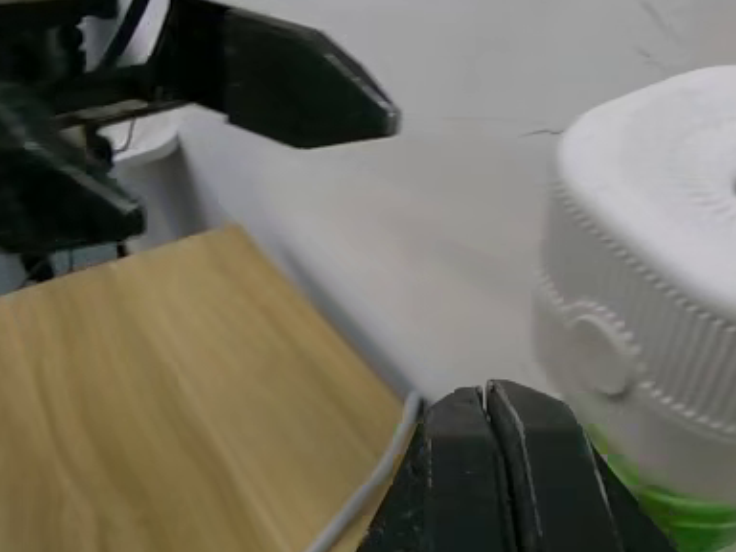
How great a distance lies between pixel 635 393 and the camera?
0.105 metres

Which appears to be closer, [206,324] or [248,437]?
[248,437]

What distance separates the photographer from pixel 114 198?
11.7 centimetres

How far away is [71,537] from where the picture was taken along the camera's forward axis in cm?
37.8

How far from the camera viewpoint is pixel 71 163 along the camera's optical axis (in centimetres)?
11.7

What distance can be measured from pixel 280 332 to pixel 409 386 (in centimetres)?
10.2

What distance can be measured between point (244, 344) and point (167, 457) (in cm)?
10.7

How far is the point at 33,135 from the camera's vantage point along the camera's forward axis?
0.387 feet

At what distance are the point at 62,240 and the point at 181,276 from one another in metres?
0.471

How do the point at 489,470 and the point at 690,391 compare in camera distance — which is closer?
the point at 489,470

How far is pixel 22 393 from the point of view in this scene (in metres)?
0.480

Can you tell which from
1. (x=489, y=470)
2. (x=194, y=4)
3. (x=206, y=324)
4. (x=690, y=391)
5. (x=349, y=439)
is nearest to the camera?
(x=489, y=470)

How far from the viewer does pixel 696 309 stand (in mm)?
90

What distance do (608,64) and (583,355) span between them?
154 millimetres

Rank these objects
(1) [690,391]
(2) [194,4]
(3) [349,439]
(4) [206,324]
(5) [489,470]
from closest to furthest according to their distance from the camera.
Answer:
(5) [489,470] < (1) [690,391] < (2) [194,4] < (3) [349,439] < (4) [206,324]

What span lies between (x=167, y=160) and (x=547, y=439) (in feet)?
3.010

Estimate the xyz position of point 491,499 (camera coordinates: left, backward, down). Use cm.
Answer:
(-1.2, -6.9, 2.1)

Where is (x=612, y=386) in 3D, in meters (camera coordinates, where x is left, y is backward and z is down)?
(-0.036, -0.107, 0.016)

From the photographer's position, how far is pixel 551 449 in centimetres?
7.4

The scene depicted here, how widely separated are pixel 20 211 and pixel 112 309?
452 millimetres

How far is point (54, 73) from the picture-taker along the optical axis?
19.1 cm

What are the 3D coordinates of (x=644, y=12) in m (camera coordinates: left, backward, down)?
(-0.081, -0.218, -0.077)

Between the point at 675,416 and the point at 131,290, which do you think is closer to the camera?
the point at 675,416
